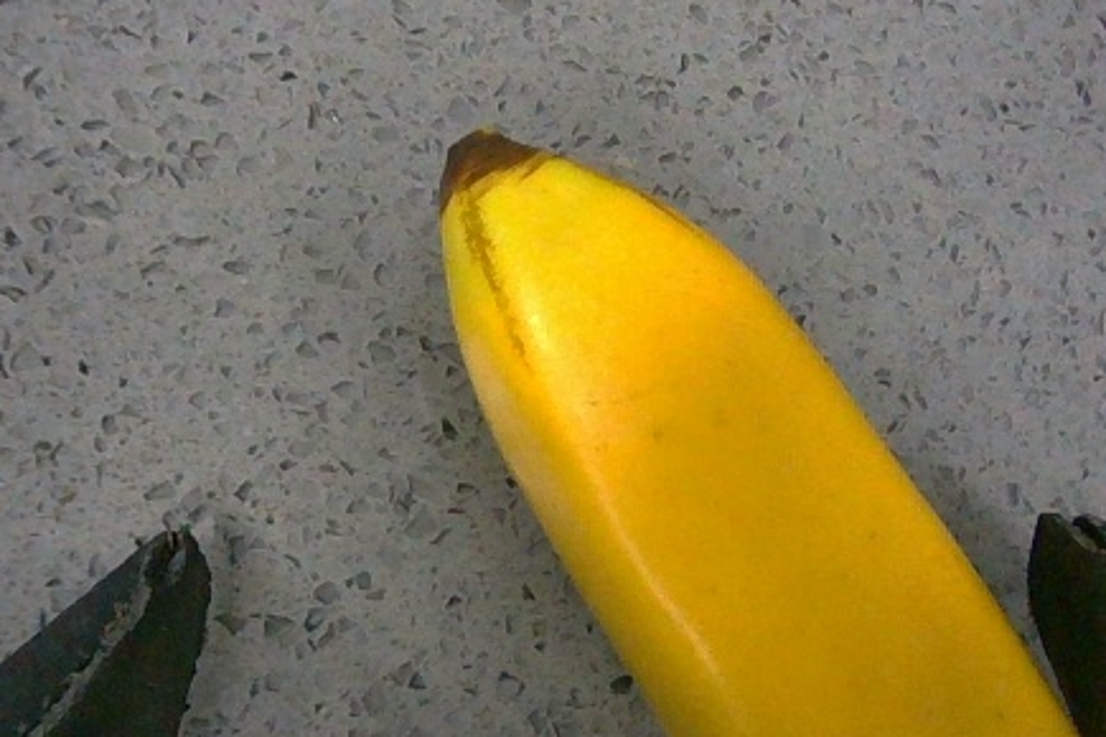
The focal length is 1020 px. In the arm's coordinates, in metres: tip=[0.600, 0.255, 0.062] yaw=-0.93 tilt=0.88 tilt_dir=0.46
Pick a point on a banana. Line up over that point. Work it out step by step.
Banana: at (758, 540)
Where the gripper would land: (581, 549)
Offset right in the picture ~ 0.015 m
Offset up in the picture ~ 0.000 m
Picture right, in the arm's axes = (cos(yaw), sin(yaw)) = (cos(-0.93), sin(-0.93)) = (0.598, -0.802)
Picture up, in the arm's axes = (-sin(yaw), cos(yaw)) = (0.802, 0.598)
Move = offset right * picture right + offset up * picture up = 0.015 * (0.598, -0.802) + 0.000 * (0.802, 0.598) = (0.009, -0.012) m
Goal = tip + move = (0.600, 0.255) + (0.009, -0.012) = (0.609, 0.243) m
Length of the move = sqrt(0.009**2 + (-0.012)**2) = 0.015 m
Lined up before the move (within 0.02 m)? 0.015 < 0.02, so yes
